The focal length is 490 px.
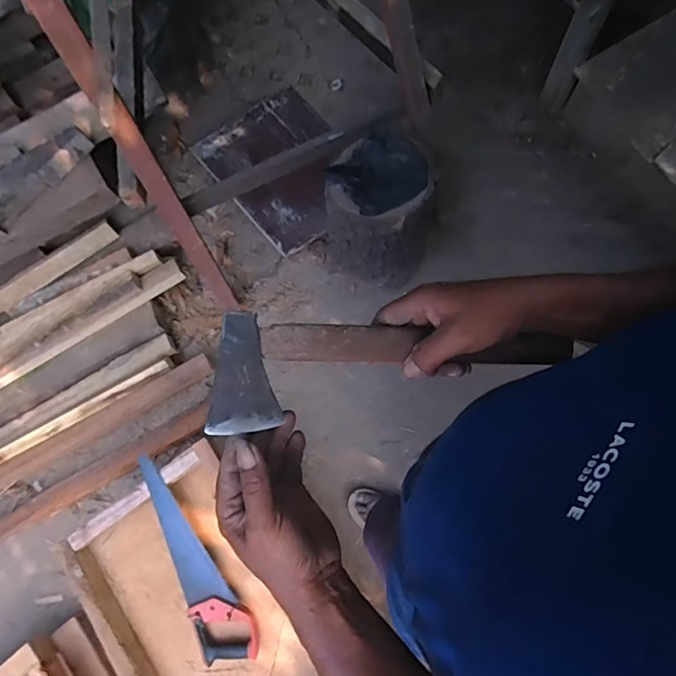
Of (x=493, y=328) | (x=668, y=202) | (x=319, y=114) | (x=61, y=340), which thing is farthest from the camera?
(x=319, y=114)

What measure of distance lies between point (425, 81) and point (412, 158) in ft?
0.553

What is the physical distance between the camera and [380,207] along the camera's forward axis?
3.639ft

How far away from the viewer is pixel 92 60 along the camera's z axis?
87.4cm

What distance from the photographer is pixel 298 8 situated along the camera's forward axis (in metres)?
1.746

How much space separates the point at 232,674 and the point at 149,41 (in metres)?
1.705

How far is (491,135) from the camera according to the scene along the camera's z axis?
1.518m

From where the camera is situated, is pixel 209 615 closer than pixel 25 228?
Yes

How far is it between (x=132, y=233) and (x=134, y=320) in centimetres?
27.3

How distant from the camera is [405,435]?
1400mm

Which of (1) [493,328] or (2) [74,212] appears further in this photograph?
(2) [74,212]

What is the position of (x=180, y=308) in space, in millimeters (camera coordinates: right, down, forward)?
(-485, -89, 1573)

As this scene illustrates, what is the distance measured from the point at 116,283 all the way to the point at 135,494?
63.6 cm

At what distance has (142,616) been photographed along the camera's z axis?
108.5cm

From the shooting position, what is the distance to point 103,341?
148.3cm

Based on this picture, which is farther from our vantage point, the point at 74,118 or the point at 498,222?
the point at 498,222

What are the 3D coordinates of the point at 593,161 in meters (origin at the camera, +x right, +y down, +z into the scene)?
(0.748, -0.511, 1.408)

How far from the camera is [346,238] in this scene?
1.259 meters

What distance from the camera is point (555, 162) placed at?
1466mm

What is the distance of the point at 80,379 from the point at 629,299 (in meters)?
1.478

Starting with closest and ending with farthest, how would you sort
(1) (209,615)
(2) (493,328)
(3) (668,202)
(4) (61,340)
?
(2) (493,328)
(1) (209,615)
(3) (668,202)
(4) (61,340)

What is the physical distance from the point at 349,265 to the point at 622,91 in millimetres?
878

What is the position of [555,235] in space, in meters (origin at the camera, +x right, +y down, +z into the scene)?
(0.652, -0.304, 1.444)
